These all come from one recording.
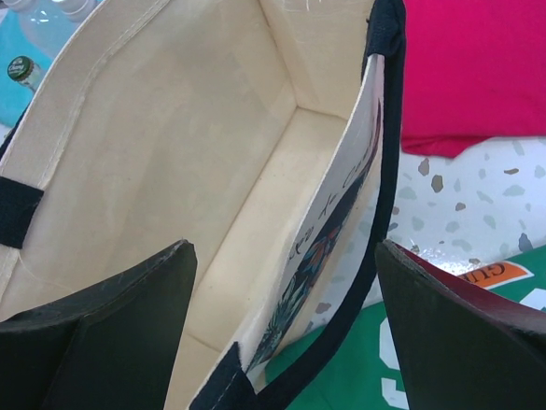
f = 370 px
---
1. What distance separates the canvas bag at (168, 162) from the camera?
32.4 cm
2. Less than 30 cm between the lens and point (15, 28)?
No
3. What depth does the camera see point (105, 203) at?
27.6 cm
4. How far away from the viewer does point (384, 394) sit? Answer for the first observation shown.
33.0 cm
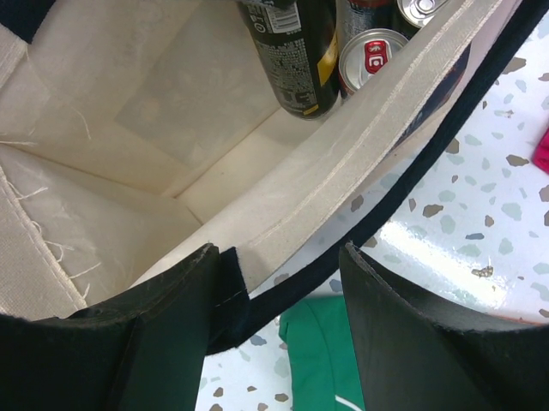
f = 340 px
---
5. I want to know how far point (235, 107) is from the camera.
34.4 cm
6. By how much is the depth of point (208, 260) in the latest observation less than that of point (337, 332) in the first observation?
9.9 cm
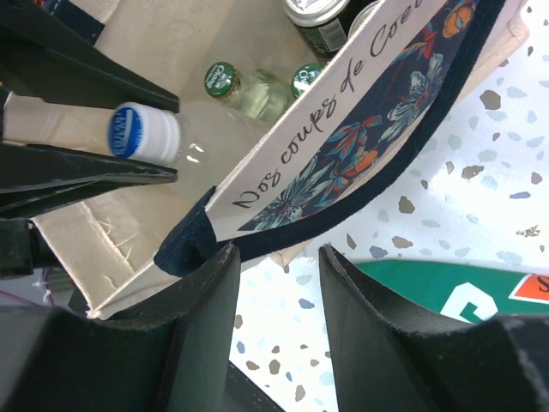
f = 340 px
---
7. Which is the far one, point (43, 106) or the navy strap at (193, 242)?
Point (43, 106)
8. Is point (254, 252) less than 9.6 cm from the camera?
No
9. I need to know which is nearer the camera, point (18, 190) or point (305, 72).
Point (18, 190)
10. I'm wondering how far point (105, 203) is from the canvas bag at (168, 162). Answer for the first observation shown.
6.9 cm
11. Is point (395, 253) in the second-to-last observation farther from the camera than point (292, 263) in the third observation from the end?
Yes
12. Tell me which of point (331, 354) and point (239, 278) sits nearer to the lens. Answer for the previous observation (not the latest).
Point (239, 278)
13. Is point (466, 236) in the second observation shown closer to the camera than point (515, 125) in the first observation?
Yes
